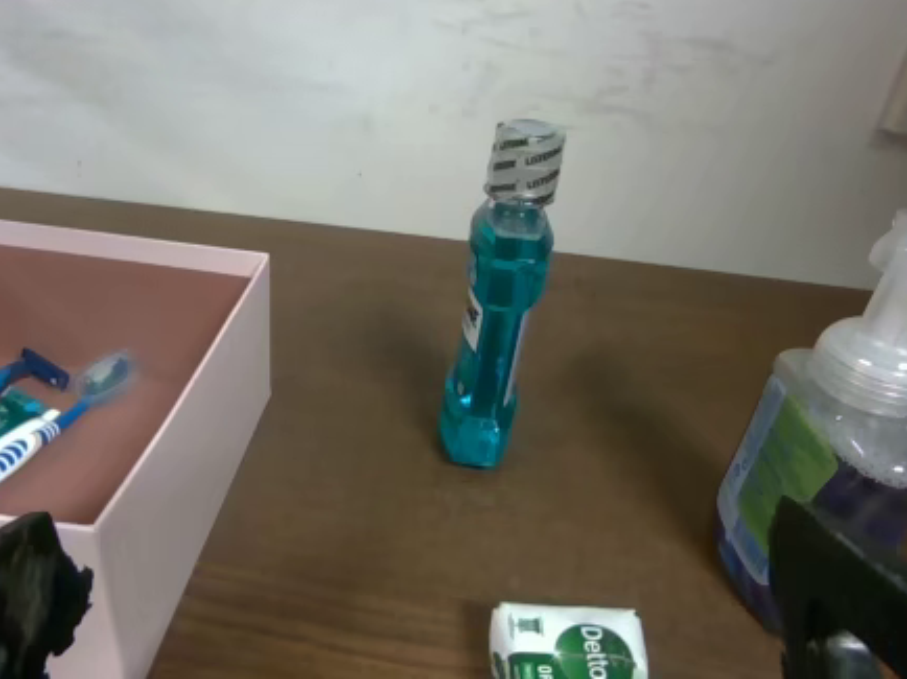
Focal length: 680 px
Question: What side-to-side motion aligns the claw with the small blue razor at (x=34, y=366)?
Answer: Left 20.6 cm

Question: Homework: in the wrist camera image, how far above or below the gripper axis is the soap bar at (x=550, y=640)?
Answer: Down 14.0 cm

Question: Is the soap bar at (x=550, y=640) on the gripper's right or left side?
Answer: Right

